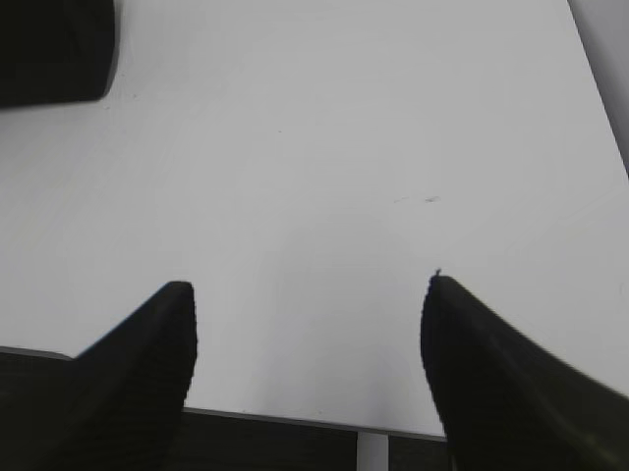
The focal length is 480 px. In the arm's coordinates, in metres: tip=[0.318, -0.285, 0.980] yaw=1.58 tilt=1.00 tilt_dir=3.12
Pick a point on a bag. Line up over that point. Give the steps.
Bag: at (49, 49)
Going straight down, the gripper lands at: (290, 440)
Error right in the image ~ -0.189 m
Error up in the image ~ 0.273 m
Image right, in the arm's axes = (cos(yaw), sin(yaw)) = (cos(1.58), sin(1.58)) = (-0.009, 1.000)
Image up, in the arm's axes = (-sin(yaw), cos(yaw)) = (-1.000, -0.009)
Move = error right * image right + error up * image up = -0.189 * (-0.009, 1.000) + 0.273 * (-1.000, -0.009) = (-0.271, -0.191) m
Target = tip + move = (0.318, -0.285) + (-0.271, -0.191) = (0.047, -0.476) m
Length of the move = sqrt((-0.271)**2 + (-0.191)**2) = 0.332 m
Lined up before the move (within 0.02 m)? 0.332 >= 0.02, so no
